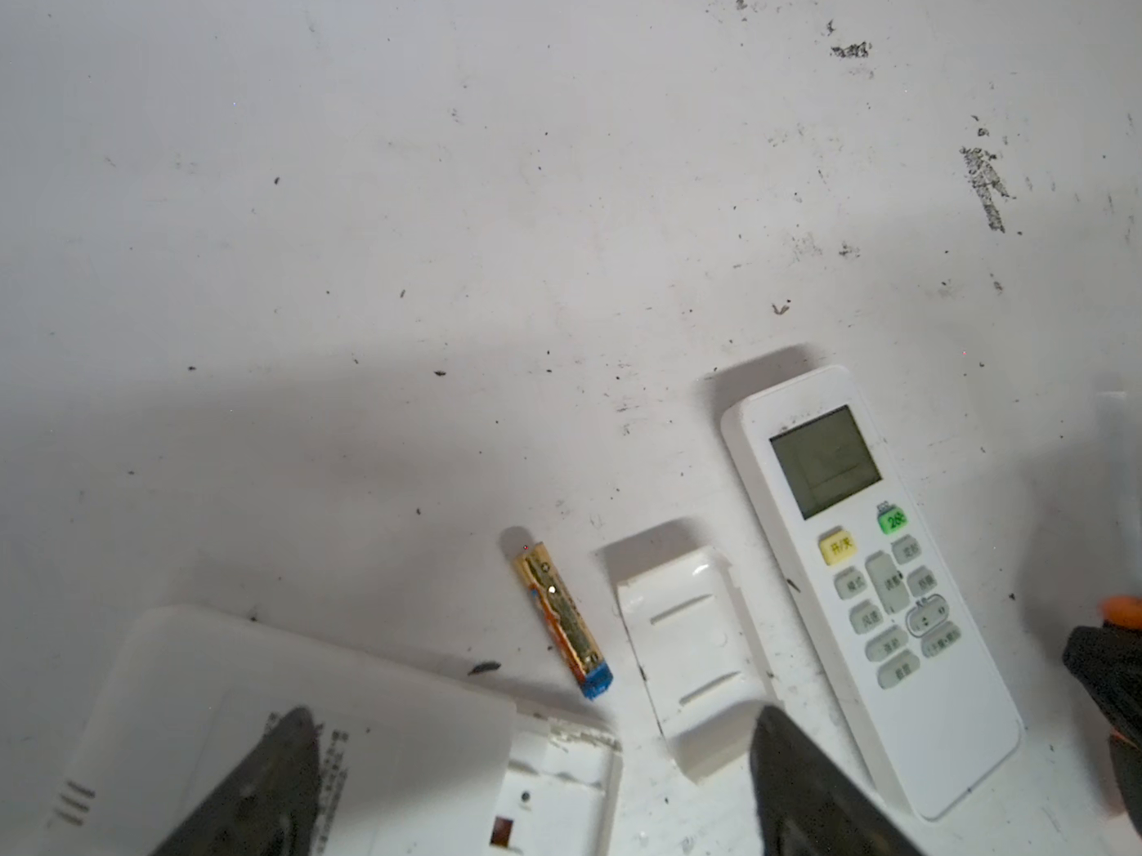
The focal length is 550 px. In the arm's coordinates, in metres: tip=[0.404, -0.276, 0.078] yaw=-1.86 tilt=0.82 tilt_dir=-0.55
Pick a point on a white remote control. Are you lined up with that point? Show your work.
White remote control: at (929, 710)
Going straight down, the gripper lands at: (474, 696)
Offset right in the image ≈ 0.144 m
Offset up in the image ≈ -0.009 m
Image right, in the arm's axes = (cos(yaw), sin(yaw)) = (cos(-1.86), sin(-1.86)) = (-0.285, -0.958)
Image up, in the arm's axes = (-sin(yaw), cos(yaw)) = (0.958, -0.285)
Move = offset right · image right + offset up · image up = 0.144 · (-0.285, -0.958) + (-0.009) · (0.958, -0.285) = (-0.050, -0.135) m
Target = tip + move = (0.404, -0.276) + (-0.050, -0.135) = (0.354, -0.411) m
Distance to move = √((-0.050)² + (-0.135)²) = 0.144 m
Lined up (within 0.02 m)? 0.144 ≥ 0.02, so no
